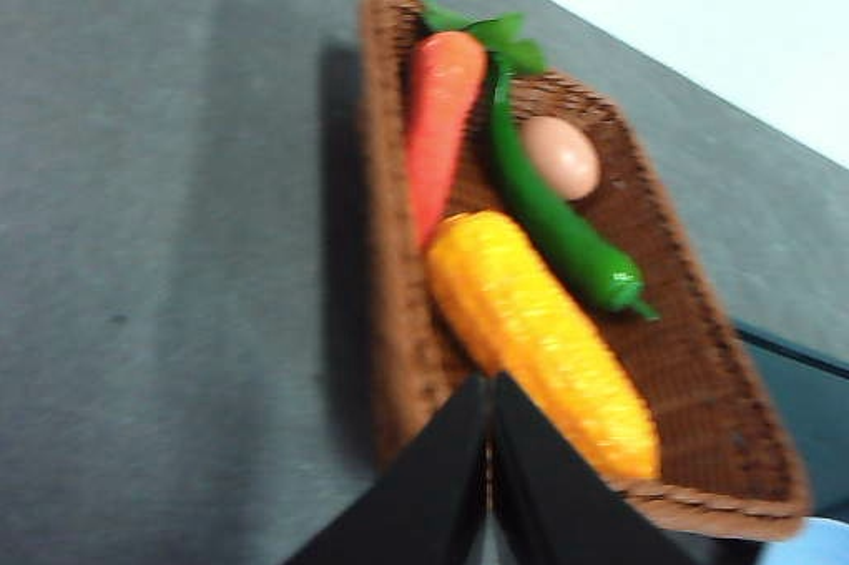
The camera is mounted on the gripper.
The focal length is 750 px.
How far left or right of the fingertips is the green pepper located at column 559, row 226? Answer in a sentence. The horizontal offset in the image from the tool tip to the green pepper located at column 559, row 226 is 3.7 cm to the right.
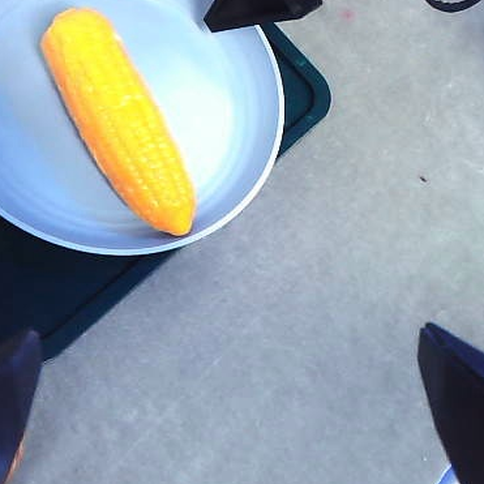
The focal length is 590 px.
How far left or right of the fingertips is the corn located at column 119, row 118? Answer in a sentence. The horizontal offset in the image from the tool tip to the corn located at column 119, row 118 is 6.3 cm to the left.
